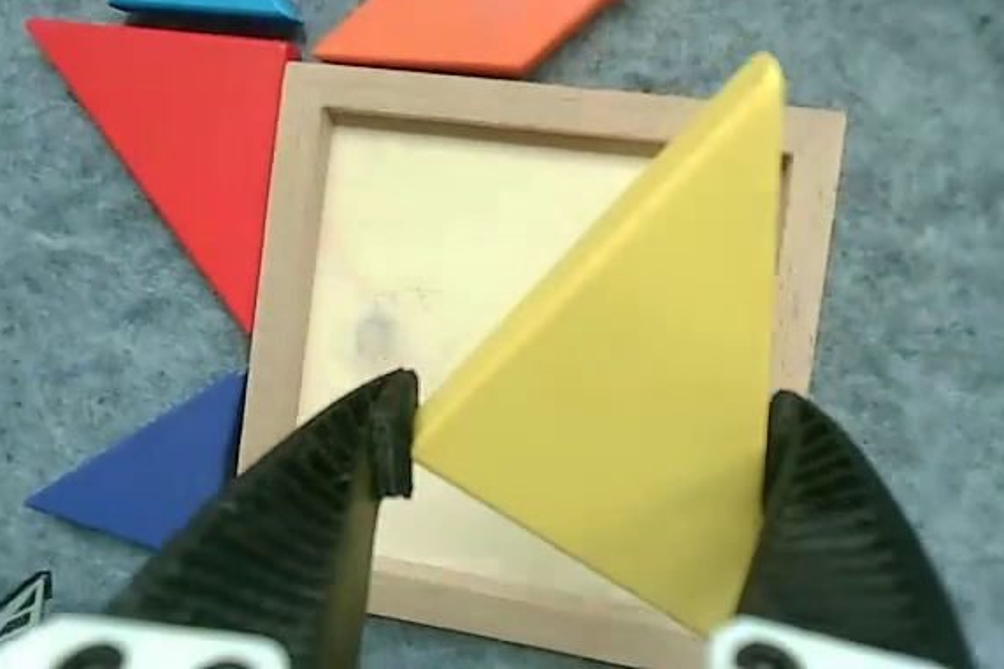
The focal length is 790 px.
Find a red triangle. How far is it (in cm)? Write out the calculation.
Position in the image: (183, 102)
Edges: (135, 179), (281, 73)
Span in pixels = sqrt((281 - 135)^2 + (179 - 73)^2) = 180 px
Actual span: about 4.3 cm
Depth = focal length * actual span / span in pixels = 790 * 4.3 / 180 = 18.9 cm
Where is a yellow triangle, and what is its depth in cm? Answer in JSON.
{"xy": [604, 418], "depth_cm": 10.6}
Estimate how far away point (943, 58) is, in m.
0.167
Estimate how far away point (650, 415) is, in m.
0.106
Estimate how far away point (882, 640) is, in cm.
7.5
